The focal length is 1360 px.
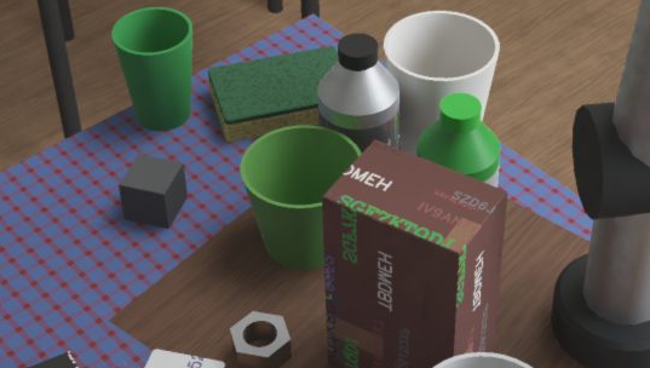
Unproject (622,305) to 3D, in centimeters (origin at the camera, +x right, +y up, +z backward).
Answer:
(20.4, -8.3, -92.9)

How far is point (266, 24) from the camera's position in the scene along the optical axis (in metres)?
2.480

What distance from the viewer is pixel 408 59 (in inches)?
43.83

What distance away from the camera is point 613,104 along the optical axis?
0.862 meters

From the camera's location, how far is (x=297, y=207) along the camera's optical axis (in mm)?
974

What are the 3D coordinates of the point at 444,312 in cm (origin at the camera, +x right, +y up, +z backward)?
(7.5, -8.1, -85.7)

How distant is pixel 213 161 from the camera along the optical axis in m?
1.129

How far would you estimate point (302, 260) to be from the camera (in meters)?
1.027

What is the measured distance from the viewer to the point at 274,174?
1.051 meters

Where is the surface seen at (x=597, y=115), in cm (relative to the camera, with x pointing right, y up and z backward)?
(17.1, 4.3, -84.8)

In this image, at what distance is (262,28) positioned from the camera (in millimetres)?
2472

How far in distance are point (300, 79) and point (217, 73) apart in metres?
0.073

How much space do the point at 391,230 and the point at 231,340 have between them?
0.625ft

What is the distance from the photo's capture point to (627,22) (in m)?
2.461
